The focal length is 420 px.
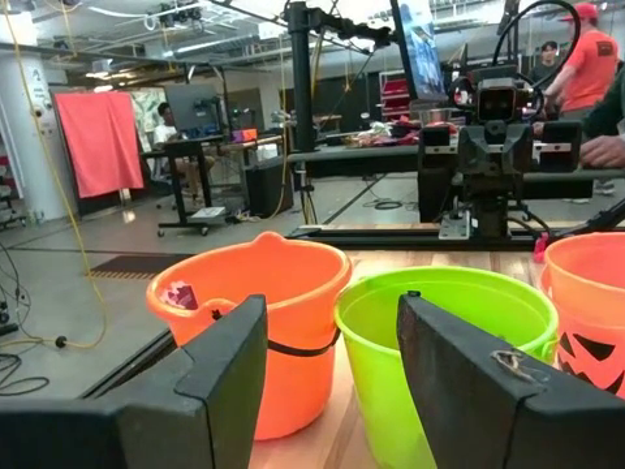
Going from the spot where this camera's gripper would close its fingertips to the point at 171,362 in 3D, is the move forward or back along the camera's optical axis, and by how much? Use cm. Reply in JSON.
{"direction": "back", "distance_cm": 4.1}

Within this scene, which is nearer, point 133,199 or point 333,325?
point 333,325

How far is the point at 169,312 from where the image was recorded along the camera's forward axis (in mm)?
286

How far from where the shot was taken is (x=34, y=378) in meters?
2.066

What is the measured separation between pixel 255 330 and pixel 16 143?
19.184 feet

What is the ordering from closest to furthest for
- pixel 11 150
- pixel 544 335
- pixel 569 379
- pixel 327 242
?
pixel 569 379, pixel 544 335, pixel 327 242, pixel 11 150

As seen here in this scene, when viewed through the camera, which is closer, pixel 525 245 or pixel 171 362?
pixel 171 362

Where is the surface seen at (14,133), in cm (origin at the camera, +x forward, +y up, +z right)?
(468.4, 116.3, -342.9)

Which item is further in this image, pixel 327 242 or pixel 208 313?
pixel 327 242

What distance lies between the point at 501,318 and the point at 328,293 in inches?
5.65

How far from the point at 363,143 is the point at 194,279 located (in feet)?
2.924

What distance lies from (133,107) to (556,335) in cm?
548.2

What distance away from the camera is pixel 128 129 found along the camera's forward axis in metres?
4.982

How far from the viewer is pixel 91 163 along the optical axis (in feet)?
15.686

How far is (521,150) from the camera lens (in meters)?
0.518

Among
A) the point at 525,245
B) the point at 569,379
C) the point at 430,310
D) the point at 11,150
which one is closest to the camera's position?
the point at 569,379

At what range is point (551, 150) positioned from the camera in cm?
53.6

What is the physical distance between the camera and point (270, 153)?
4.491m

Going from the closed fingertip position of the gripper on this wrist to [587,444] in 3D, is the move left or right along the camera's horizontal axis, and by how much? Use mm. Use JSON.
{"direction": "right", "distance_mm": 25}

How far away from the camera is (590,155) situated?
929 mm

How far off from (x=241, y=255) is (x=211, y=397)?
367 millimetres

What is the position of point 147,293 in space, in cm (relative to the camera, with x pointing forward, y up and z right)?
(32.7, -4.7, -13.0)

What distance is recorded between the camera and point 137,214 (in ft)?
17.993

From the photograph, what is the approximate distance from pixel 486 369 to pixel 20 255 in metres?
5.257

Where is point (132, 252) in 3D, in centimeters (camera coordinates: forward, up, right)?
(407.1, -17.3, -177.8)

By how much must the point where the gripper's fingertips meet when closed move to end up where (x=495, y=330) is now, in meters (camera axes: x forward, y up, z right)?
(0.234, -0.057, 0.141)

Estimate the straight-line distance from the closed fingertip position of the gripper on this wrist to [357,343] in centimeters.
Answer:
16.3
